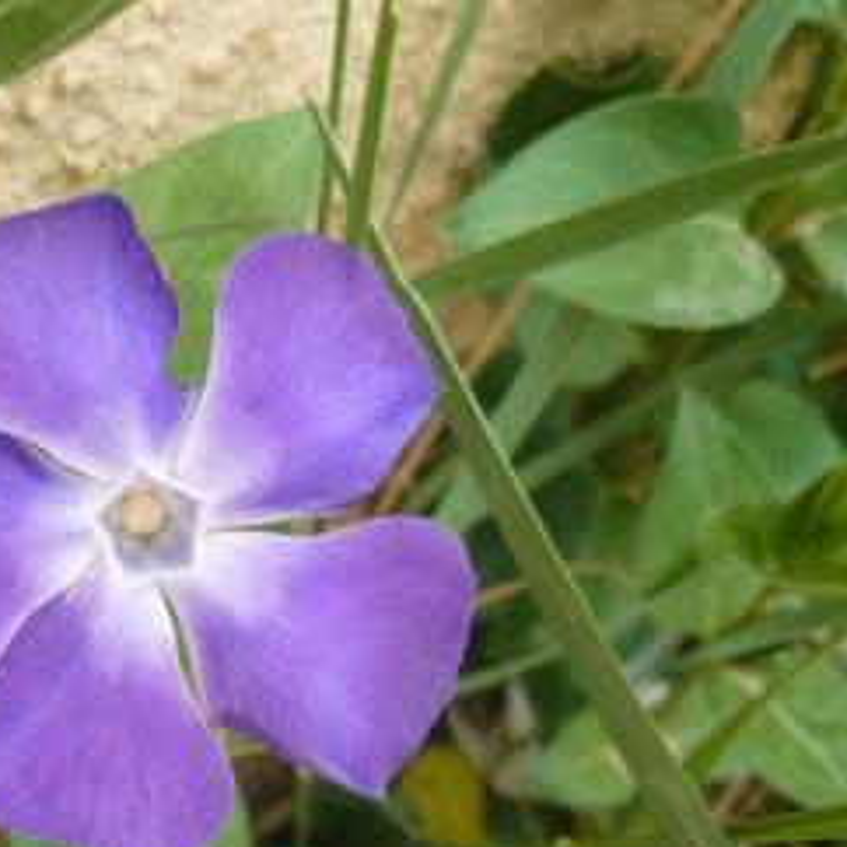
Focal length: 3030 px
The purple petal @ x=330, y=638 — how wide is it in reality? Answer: About 1.8 centimeters
